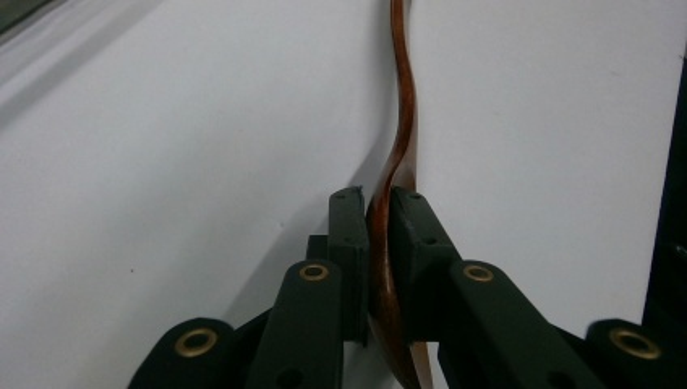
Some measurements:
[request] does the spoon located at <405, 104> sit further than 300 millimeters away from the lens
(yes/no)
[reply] No.
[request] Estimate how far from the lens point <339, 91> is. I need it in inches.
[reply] 5.9 inches.
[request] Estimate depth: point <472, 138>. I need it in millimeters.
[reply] 148 millimeters.
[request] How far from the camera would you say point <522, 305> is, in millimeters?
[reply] 61 millimeters.
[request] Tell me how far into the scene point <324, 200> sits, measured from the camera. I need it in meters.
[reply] 0.130 meters.
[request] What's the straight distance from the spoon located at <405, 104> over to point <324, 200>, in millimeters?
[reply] 48 millimeters.
